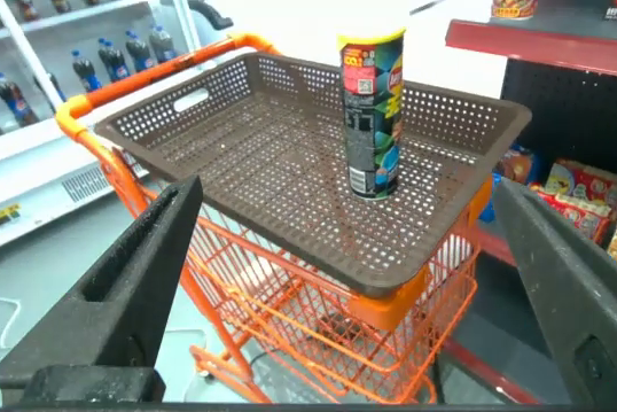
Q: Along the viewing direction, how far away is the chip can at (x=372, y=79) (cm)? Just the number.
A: 37.8
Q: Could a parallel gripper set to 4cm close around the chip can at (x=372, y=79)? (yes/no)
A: No.
